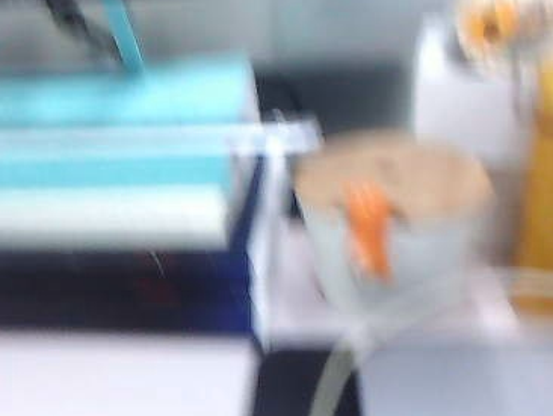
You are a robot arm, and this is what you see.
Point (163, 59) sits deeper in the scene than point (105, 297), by 22 centimeters.
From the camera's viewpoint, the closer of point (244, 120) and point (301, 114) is point (244, 120).
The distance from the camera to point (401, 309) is 38 centimeters.
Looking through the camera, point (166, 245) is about 39 centimeters away.
